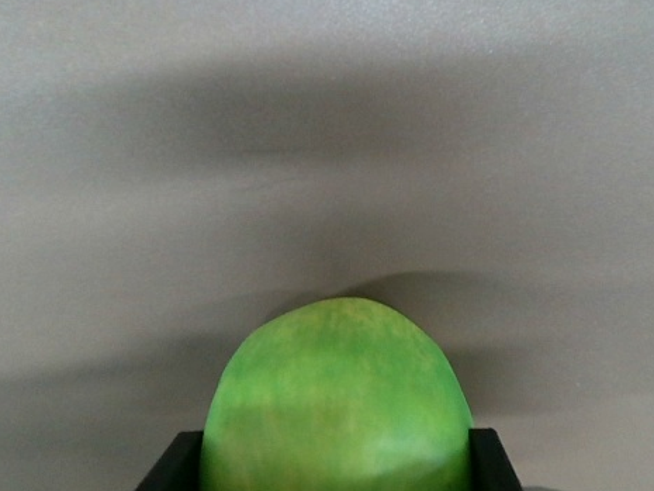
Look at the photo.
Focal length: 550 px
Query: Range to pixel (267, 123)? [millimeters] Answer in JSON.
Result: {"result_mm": 165}
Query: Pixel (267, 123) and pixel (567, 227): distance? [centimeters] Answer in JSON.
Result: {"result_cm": 9.7}
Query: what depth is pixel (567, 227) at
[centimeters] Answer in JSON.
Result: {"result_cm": 16.4}
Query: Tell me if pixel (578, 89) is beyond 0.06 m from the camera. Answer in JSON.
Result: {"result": true}
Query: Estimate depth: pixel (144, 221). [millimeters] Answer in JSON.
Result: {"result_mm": 182}
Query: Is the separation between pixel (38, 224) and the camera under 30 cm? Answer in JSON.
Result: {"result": true}
